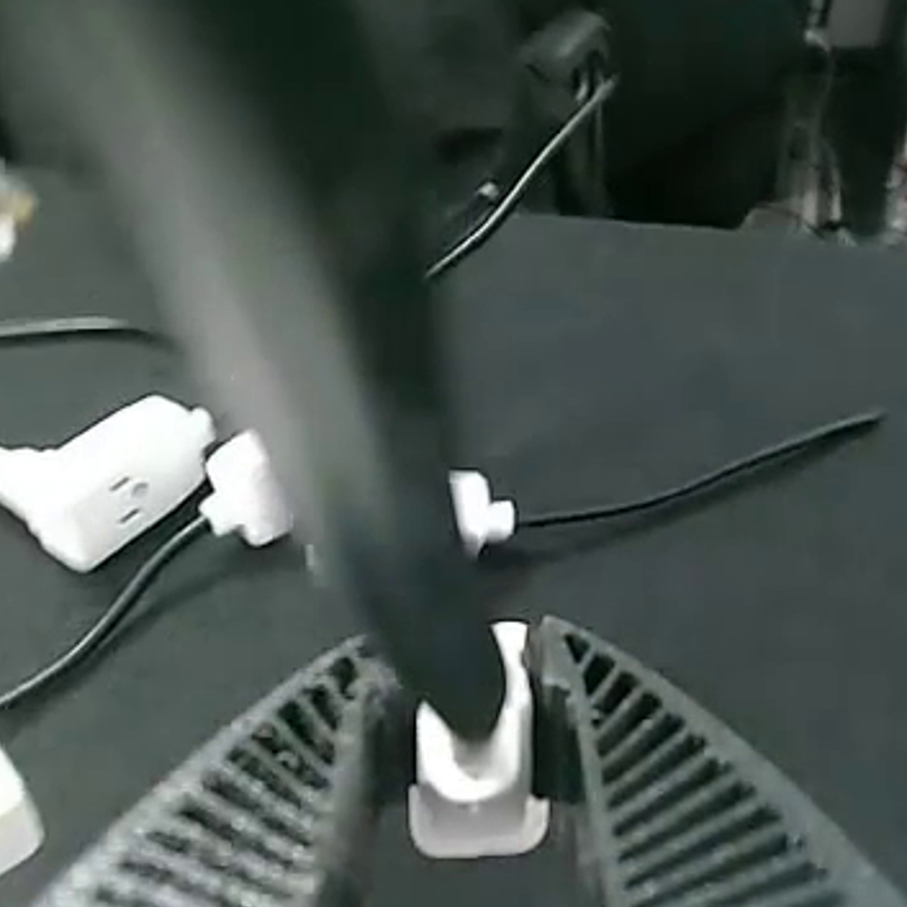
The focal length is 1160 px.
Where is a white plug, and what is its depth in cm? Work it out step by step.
Position in the image: (88, 494)
Endpoints: (82, 435), (109, 555)
Apparent size = √((109 - 82)² + (555 - 435)²) = 123 px
Physical size ≈ 3.4 cm
Distance = focal length × physical size / apparent size = 1160 × 3.4 / 123 = 32.1 cm
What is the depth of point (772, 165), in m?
0.85
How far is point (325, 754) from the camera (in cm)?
10.2
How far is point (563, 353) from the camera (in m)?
0.38
